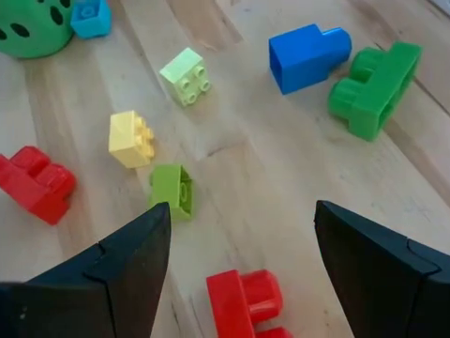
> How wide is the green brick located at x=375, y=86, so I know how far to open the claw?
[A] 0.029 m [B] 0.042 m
B
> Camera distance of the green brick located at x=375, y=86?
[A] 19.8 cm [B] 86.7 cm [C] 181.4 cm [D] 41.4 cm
A
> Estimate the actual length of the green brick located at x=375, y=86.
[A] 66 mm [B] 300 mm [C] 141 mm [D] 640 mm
A
